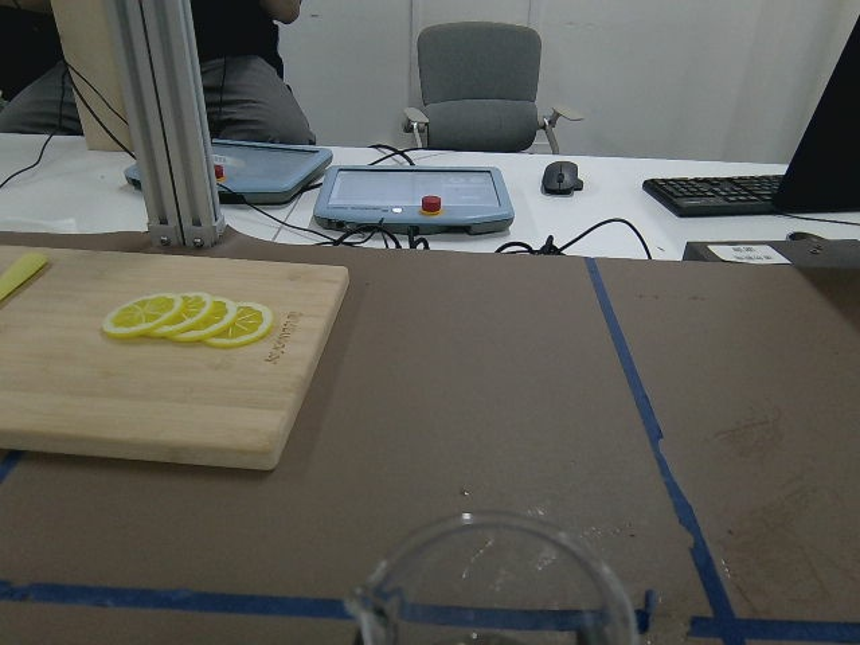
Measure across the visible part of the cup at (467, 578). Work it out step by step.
Physical span ≈ 12.2 cm
Edges: (368, 578), (616, 578)
Span in the image = 616 − 368 = 248 px
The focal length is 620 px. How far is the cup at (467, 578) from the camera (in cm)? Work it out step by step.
Depth = focal length × physical span / span in the image = 620 × 12.2 / 248 = 30.5 cm
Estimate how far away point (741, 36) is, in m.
2.271
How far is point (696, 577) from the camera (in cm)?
31.9
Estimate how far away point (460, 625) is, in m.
0.291
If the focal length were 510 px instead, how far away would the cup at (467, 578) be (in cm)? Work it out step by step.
Depth = focal length × physical span / span in the image = 510 × 12.2 / 248 = 25.1 cm
